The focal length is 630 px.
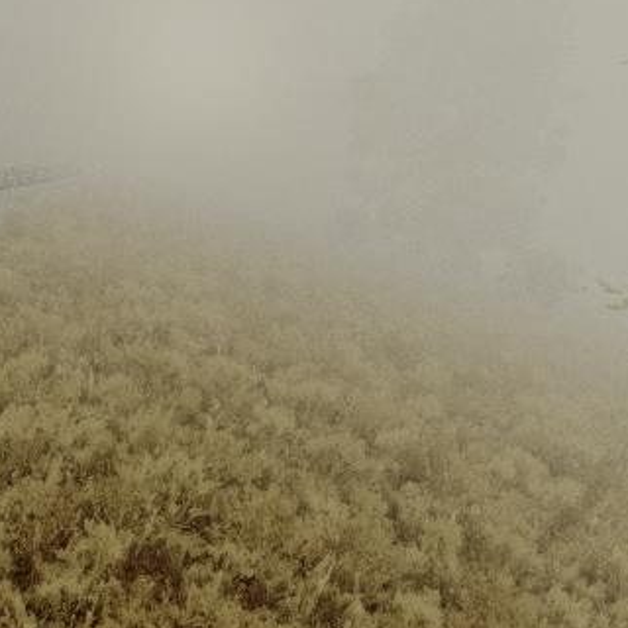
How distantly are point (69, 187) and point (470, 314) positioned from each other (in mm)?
20806

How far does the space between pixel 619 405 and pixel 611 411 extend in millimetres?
405

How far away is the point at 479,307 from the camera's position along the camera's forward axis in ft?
84.6

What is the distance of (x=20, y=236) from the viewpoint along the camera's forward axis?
15.4 meters

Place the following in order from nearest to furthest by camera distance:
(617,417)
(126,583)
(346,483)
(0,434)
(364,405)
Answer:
(126,583)
(0,434)
(346,483)
(364,405)
(617,417)

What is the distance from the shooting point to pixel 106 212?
77.5 feet

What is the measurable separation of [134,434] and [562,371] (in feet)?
43.3

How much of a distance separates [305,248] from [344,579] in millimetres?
24773

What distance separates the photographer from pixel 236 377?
29.3 feet

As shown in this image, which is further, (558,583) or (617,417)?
(617,417)

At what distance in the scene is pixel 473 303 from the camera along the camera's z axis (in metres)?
27.8

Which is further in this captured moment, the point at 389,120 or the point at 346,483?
the point at 389,120

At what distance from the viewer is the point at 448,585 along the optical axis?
524cm

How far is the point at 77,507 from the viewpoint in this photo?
474cm

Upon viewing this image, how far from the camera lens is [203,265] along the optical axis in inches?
676

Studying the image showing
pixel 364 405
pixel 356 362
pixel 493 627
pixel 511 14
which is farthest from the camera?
pixel 511 14

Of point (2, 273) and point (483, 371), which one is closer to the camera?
point (2, 273)
